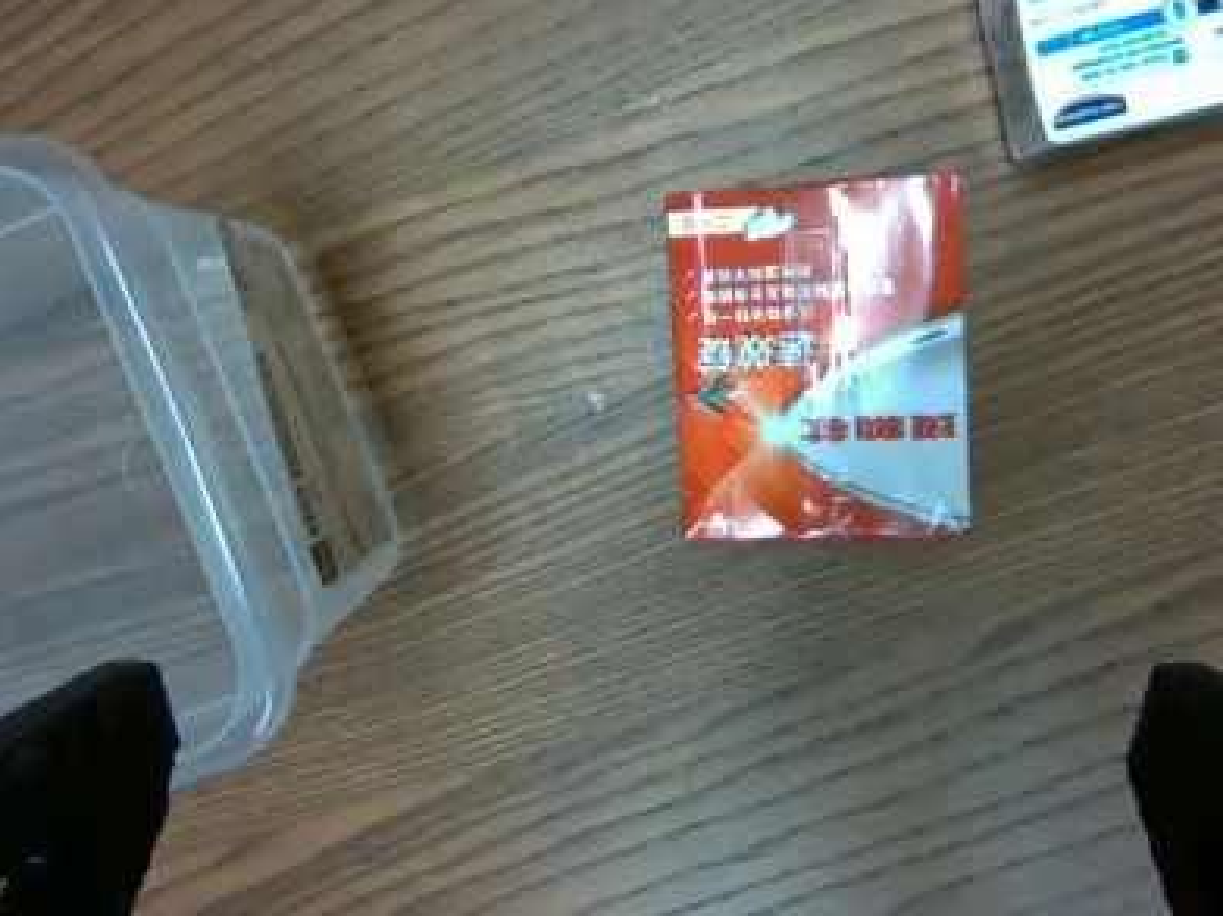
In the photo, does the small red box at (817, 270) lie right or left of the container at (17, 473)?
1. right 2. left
1. right
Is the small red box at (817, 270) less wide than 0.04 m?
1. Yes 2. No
2. No
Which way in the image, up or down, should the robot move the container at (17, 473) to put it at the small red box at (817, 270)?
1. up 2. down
1. up
